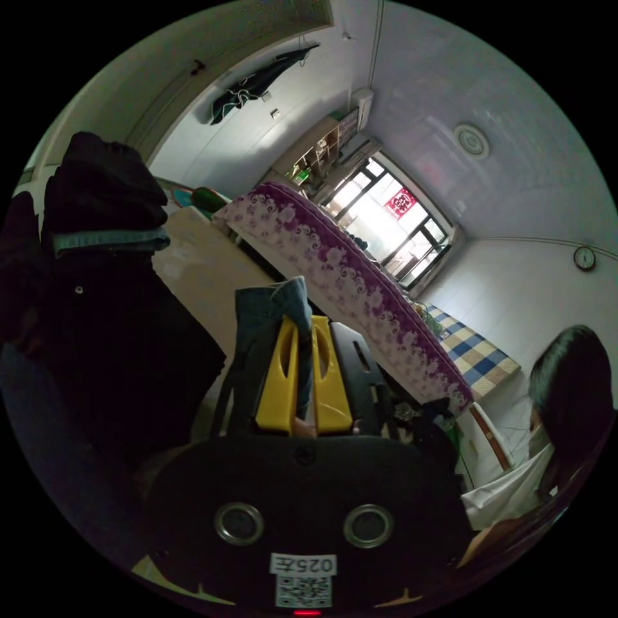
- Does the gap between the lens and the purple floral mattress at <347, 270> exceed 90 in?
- No
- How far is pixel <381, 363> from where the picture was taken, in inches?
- It's about 64.7 in away.
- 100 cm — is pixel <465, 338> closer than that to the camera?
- No
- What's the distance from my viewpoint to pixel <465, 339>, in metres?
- Around 2.511 m.
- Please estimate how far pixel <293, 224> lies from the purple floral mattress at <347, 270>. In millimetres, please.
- Around 582 mm.
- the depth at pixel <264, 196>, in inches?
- It's roughly 52.0 in from the lens.
